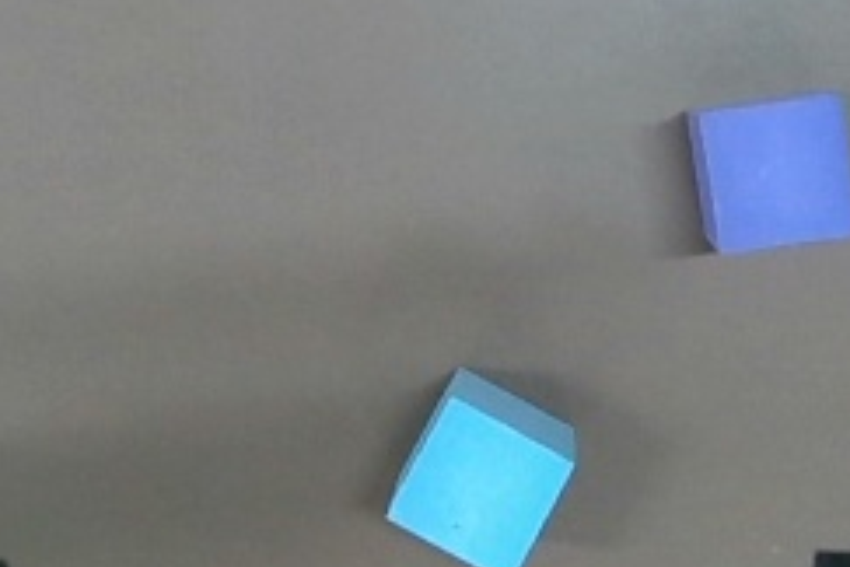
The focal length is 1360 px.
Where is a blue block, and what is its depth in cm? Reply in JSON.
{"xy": [491, 463], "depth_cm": 56.6}
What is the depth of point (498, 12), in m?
0.62
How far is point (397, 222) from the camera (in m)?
0.63
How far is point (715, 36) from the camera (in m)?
0.62
